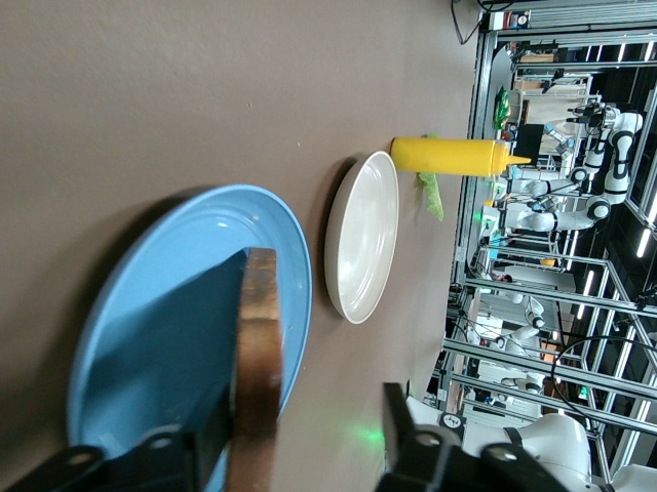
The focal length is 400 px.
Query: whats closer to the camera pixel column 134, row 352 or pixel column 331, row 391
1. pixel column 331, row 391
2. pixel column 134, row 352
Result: 2
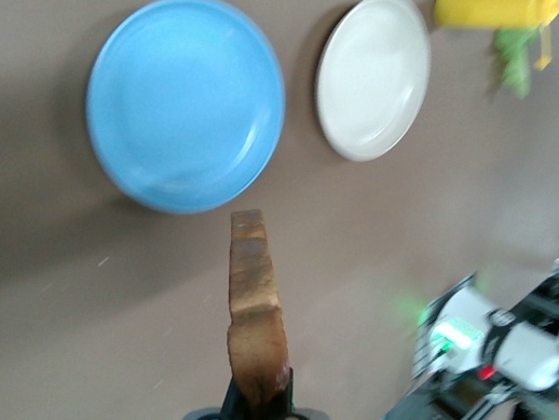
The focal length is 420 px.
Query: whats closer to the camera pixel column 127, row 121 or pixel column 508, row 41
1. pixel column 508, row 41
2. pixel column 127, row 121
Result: 2
